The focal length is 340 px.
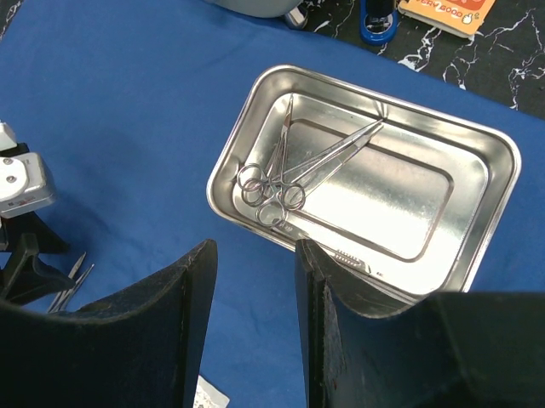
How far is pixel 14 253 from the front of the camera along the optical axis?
29.0 cm

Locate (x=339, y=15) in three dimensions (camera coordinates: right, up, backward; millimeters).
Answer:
(73, 210, -364)

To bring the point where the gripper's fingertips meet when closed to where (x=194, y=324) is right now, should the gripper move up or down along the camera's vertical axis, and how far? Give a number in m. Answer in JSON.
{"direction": "down", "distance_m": 0.021}

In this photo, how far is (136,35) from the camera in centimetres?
41.7

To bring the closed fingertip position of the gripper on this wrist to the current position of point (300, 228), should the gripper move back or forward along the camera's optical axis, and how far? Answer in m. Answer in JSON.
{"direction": "forward", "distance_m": 0.186}

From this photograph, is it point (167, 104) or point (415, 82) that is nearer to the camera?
point (415, 82)

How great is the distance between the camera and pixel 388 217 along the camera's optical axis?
0.317m

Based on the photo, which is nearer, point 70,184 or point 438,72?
point 438,72

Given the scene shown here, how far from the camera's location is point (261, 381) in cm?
32.1

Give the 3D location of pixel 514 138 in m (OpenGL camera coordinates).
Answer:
(0.216, 0.061, -0.297)

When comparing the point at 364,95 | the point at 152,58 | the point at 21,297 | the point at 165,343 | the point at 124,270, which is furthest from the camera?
the point at 152,58

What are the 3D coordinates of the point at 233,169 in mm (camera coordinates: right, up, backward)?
(-41, 39, -347)

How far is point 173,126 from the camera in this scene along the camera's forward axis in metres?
0.387

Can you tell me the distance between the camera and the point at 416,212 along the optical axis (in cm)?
31.2

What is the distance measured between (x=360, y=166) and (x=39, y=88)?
1.416 ft

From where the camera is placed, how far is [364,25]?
346 millimetres

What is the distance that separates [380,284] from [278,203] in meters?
0.124

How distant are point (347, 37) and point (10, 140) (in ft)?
1.083

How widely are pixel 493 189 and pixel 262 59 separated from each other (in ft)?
0.865

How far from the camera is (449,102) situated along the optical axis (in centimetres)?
31.6

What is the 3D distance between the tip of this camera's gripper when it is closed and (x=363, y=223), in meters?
0.197

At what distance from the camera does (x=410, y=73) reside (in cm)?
32.9

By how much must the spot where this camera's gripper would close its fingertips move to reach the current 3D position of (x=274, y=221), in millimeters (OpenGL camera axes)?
(10, 2, -194)

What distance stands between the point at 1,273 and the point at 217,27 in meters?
0.335

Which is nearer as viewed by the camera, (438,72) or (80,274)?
(438,72)

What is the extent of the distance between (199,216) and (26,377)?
12.95 inches

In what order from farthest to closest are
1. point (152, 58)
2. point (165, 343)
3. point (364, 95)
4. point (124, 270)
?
1. point (152, 58)
2. point (124, 270)
3. point (364, 95)
4. point (165, 343)
